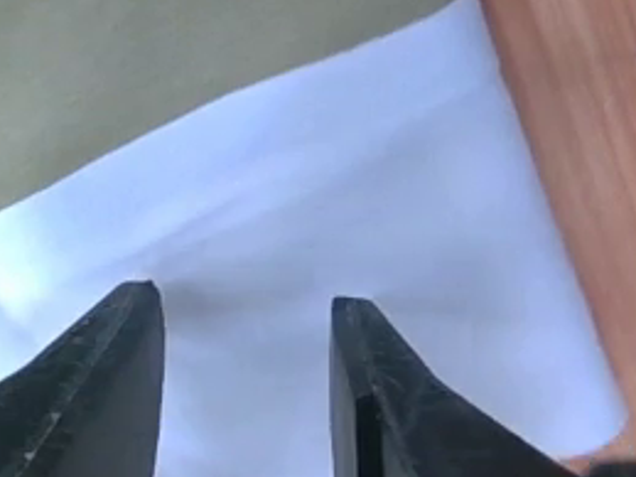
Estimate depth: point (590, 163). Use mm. around 158 mm
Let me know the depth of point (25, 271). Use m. around 0.151 m
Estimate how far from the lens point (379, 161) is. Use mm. around 151 mm
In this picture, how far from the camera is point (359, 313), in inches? around 5.3 in
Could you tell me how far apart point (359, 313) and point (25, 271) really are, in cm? around 5.1 cm
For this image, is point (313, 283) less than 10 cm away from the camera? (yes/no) no
